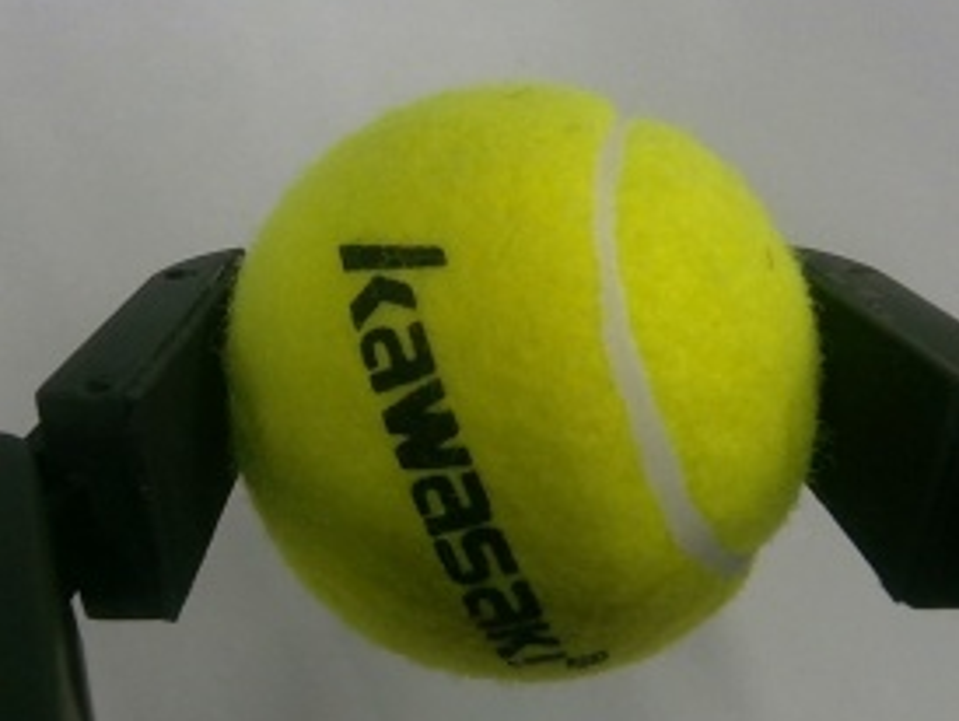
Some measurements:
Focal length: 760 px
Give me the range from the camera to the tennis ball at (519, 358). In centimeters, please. 7cm
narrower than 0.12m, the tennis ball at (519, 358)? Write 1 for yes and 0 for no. 1
